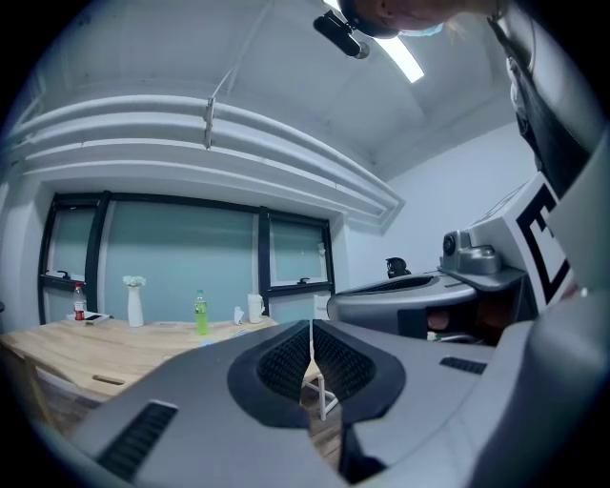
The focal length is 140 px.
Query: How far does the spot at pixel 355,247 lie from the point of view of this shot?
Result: Approximately 176.6 cm
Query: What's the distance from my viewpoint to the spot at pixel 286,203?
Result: Approximately 146.0 cm
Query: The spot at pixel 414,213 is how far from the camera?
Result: Approximately 177.6 cm
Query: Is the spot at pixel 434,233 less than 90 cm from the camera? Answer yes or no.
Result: No
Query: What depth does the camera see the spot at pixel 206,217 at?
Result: Approximately 122.4 cm
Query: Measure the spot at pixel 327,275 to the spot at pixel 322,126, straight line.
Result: Approximately 227.5 cm
